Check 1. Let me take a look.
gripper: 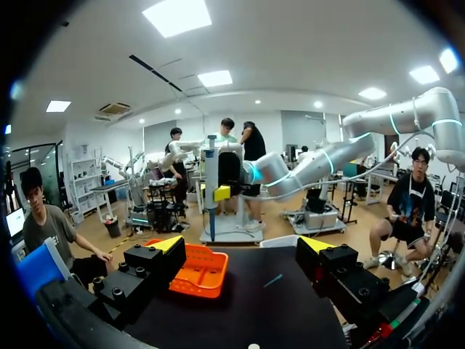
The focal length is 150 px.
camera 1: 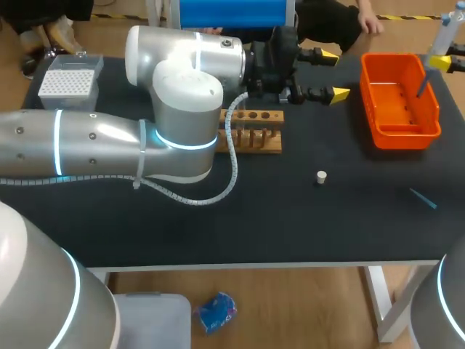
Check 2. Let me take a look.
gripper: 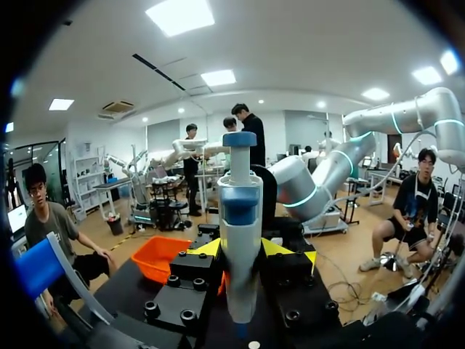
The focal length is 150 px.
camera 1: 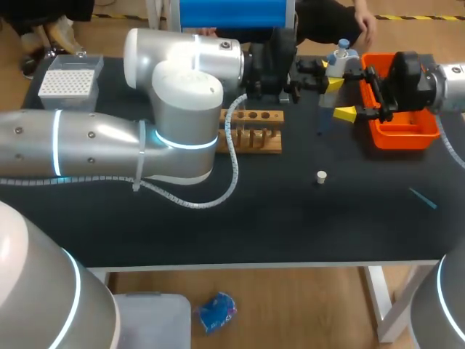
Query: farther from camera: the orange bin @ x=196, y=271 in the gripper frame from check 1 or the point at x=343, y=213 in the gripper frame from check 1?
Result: point at x=343, y=213 in the gripper frame from check 1
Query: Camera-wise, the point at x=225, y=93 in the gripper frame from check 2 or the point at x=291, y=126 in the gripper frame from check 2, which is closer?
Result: point at x=225, y=93 in the gripper frame from check 2
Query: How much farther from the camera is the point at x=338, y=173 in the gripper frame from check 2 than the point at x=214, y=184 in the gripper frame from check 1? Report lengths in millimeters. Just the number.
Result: 54
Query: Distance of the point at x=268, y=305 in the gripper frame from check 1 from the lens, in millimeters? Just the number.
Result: 296
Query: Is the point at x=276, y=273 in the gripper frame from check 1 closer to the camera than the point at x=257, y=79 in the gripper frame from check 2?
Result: Yes.
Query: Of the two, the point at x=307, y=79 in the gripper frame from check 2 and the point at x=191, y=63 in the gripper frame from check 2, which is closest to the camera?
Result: point at x=191, y=63 in the gripper frame from check 2
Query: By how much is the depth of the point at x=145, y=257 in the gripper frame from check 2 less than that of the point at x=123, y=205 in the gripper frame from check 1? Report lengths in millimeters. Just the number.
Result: 2961
